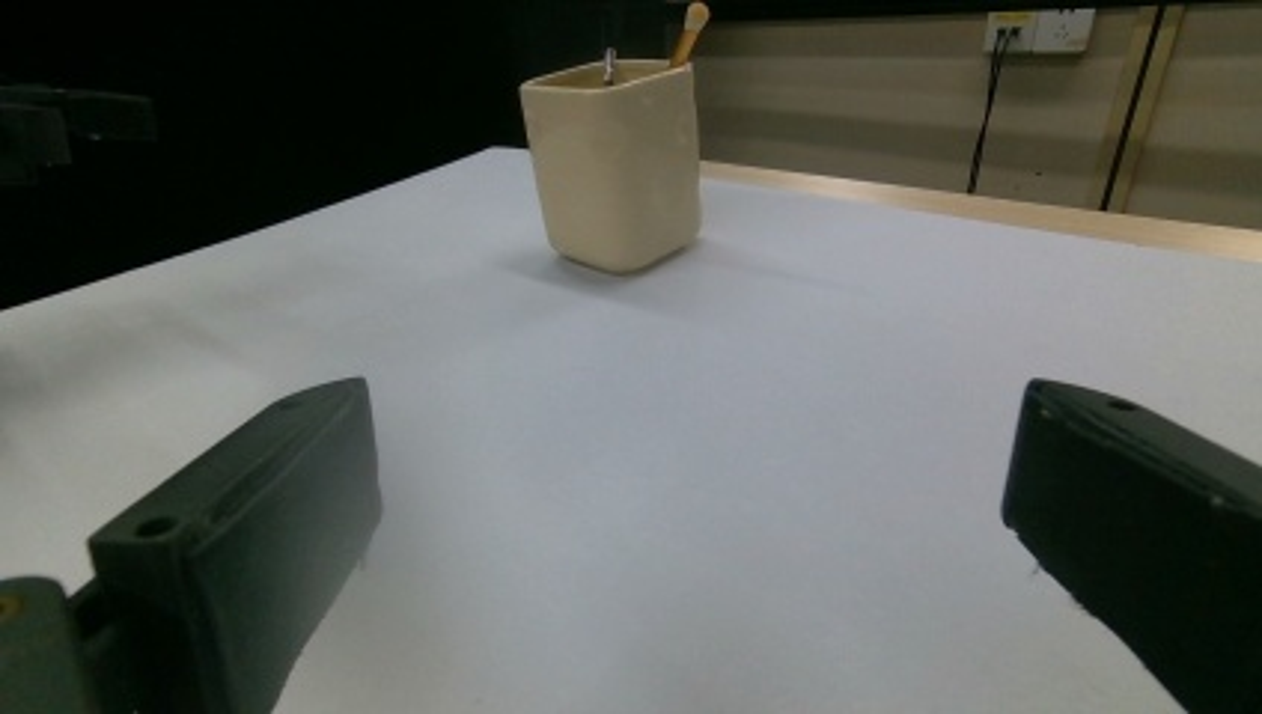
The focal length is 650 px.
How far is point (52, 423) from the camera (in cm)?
32.5
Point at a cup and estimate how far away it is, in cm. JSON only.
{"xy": [614, 162], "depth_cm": 35.1}
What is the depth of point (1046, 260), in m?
0.35
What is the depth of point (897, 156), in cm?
143.7
